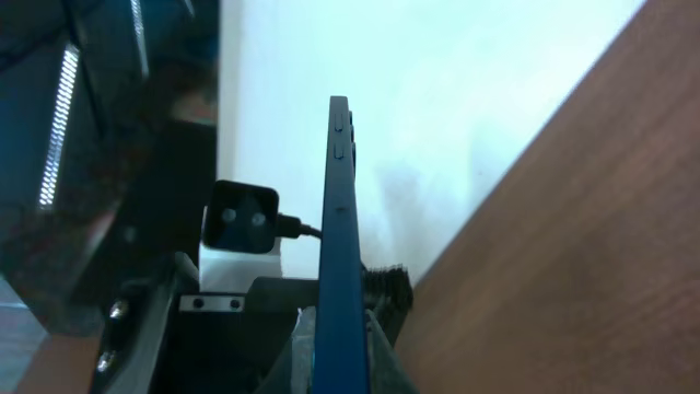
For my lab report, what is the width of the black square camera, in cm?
Around 4.2 cm.

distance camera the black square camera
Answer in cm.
Around 22.1 cm.

